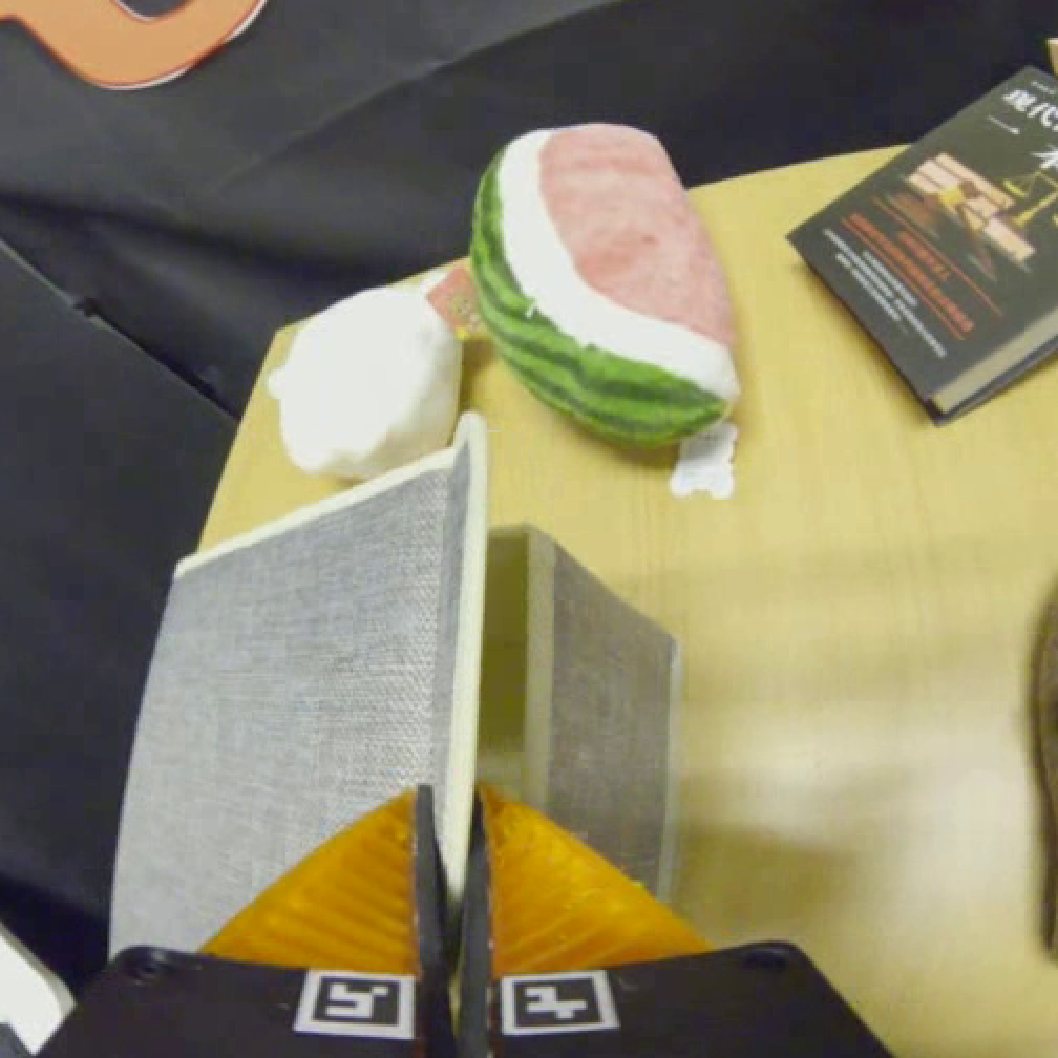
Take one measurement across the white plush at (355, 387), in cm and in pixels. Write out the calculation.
Actual size: about 14.2 cm
Opposite edges: (280, 416), (460, 348)
Apparent size = sqrt((460 - 280)^2 + (416 - 348)^2) = 192 px
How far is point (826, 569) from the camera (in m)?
0.32
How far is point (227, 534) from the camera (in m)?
0.60
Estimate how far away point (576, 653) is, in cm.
22.1
